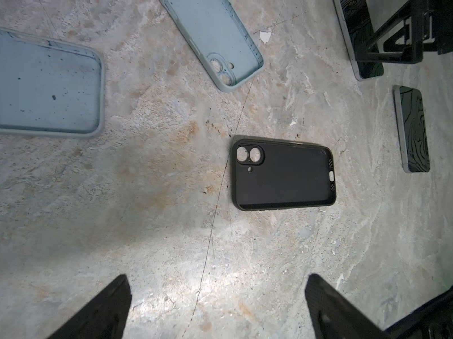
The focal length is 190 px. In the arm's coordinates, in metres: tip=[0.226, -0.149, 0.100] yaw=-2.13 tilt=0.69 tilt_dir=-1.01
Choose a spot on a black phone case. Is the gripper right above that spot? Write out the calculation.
Black phone case: at (282, 173)
Spot straight below the gripper: (180, 246)
Error right in the image ≈ 0.124 m
Error up in the image ≈ 0.072 m
Image right, in the arm's axes = (cos(yaw), sin(yaw)) = (cos(-2.13), sin(-2.13)) = (-0.531, -0.848)
Image up, in the arm's axes = (-sin(yaw), cos(yaw)) = (0.848, -0.531)
Move = error right · image right + error up · image up = 0.124 · (-0.531, -0.848) + 0.072 · (0.848, -0.531) = (-0.005, -0.143) m
New position = tip + move = (0.226, -0.149) + (-0.005, -0.143) = (0.221, -0.292) m
Distance to move = √((-0.005)² + (-0.143)²) = 0.143 m
Lined up (within 0.02 m)? 0.143 ≥ 0.02, so no
